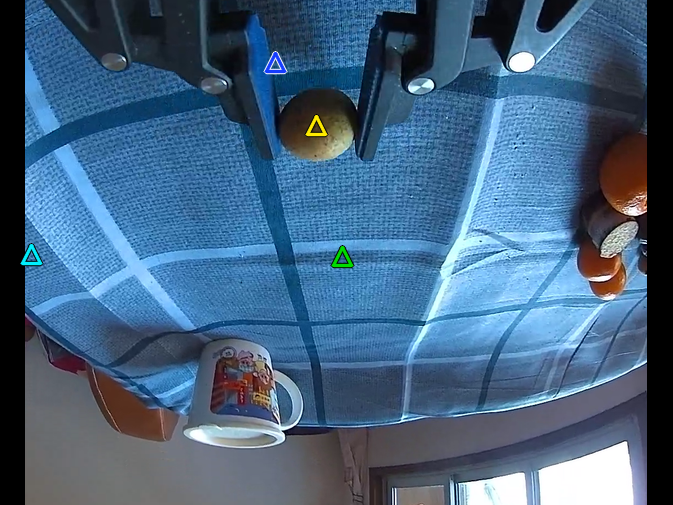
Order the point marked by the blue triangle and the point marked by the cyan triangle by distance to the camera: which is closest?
The point marked by the blue triangle
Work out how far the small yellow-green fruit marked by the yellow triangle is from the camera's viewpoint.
10.0 centimeters
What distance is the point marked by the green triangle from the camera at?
20.9 centimeters
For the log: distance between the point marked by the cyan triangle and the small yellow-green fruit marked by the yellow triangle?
18.4 centimeters
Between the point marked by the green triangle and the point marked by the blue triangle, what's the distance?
12.5 centimeters
